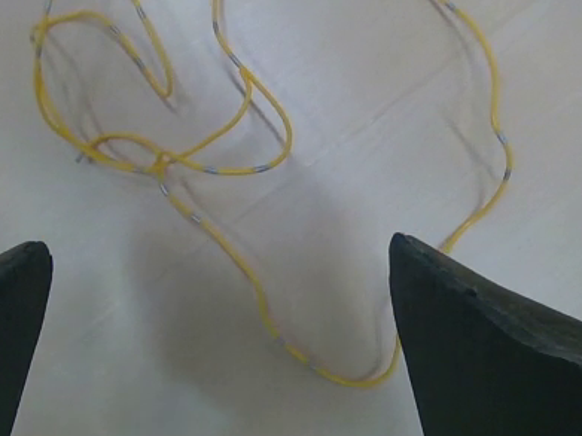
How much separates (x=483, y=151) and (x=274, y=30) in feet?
0.253

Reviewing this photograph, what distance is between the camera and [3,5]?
0.188 m

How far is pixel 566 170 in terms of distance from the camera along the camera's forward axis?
19.1 cm

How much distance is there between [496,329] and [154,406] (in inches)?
5.06

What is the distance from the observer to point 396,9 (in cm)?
19.0

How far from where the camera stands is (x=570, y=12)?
0.628 ft

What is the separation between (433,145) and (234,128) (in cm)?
6.4

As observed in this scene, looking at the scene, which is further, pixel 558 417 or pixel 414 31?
pixel 414 31

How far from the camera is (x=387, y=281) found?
0.622ft

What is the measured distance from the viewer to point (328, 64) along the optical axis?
0.190m

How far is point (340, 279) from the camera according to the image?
18.9 centimetres

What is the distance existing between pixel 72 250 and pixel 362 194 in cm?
9.6

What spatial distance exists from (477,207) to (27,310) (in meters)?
0.135

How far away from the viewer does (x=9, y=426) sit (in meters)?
0.121

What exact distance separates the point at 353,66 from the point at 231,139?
4.6 cm

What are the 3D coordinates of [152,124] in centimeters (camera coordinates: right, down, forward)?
(-4.5, -3.1, 18.8)

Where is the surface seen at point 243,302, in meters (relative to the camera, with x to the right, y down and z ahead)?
(-0.015, 0.027, 0.189)

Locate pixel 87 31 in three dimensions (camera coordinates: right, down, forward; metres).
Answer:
(-0.068, -0.062, 0.188)

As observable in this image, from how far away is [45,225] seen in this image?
18.8 centimetres

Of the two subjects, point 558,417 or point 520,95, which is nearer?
point 558,417
